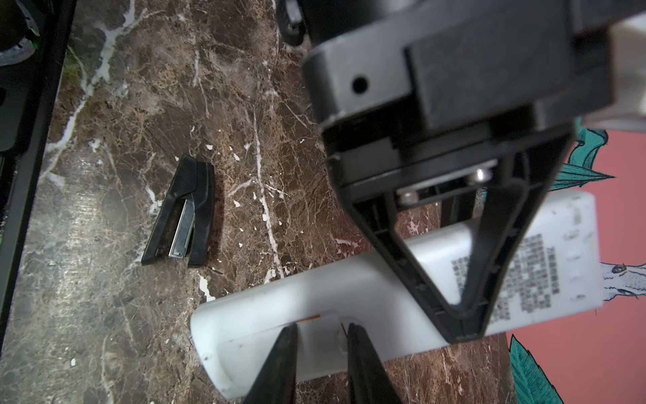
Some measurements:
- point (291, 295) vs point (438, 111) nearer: point (438, 111)
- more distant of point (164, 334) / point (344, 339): point (164, 334)
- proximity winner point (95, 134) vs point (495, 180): point (495, 180)
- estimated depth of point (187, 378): 218 mm
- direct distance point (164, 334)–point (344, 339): 207 mm
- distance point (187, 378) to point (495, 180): 285 mm
